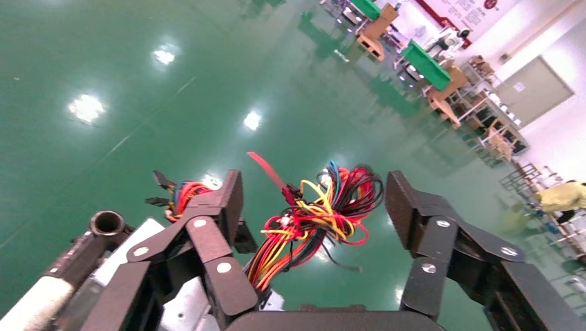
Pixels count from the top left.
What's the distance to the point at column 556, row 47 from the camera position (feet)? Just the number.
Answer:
18.7
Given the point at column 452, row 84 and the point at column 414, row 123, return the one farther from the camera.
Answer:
point at column 452, row 84
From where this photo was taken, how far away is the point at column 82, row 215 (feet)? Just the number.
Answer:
3.6
